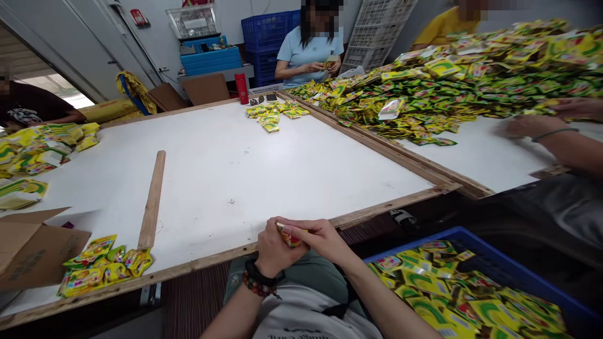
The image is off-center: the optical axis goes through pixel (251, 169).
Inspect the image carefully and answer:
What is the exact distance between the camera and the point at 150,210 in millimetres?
442

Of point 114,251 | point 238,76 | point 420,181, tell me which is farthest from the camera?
point 238,76

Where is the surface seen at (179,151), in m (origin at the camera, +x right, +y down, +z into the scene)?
(-0.341, -0.111, 0.696)

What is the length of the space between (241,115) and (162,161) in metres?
0.57

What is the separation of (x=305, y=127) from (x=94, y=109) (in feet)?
7.56

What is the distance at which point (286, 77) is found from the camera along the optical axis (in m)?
1.13

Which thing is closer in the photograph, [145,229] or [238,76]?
[145,229]

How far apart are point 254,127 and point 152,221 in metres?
0.67

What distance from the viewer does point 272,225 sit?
0.921ft

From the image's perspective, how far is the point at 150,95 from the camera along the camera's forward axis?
71.71 inches

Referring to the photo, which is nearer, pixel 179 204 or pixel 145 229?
pixel 145 229

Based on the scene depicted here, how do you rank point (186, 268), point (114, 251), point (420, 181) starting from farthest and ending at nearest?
point (420, 181)
point (114, 251)
point (186, 268)

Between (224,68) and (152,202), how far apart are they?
2484 millimetres

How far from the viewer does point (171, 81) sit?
82.29 inches

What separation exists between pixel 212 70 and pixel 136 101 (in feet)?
3.63

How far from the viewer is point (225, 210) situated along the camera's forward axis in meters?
0.43

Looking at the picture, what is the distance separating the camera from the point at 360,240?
90.7 cm

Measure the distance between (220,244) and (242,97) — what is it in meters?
1.09

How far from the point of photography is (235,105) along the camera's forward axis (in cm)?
100.8

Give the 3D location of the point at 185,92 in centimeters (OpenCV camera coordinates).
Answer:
(-103.8, -159.1, 231.0)

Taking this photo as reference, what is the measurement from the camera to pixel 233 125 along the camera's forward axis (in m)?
0.82

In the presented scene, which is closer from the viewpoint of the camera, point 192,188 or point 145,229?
point 145,229

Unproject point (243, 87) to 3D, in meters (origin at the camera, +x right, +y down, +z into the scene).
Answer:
(-0.050, -0.690, 0.933)
